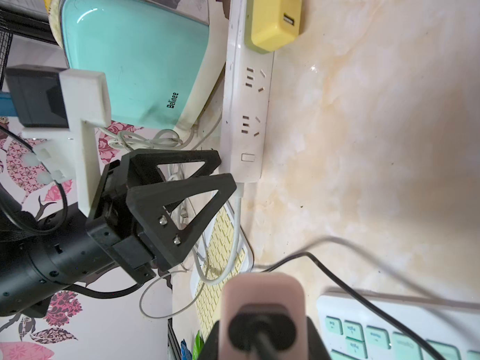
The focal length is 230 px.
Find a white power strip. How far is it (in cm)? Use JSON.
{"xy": [249, 65], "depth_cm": 22.0}
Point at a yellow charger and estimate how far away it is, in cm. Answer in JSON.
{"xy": [274, 16], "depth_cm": 18.5}
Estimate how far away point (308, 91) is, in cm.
19.7
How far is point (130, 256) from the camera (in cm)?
17.3
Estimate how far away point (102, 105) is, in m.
0.152
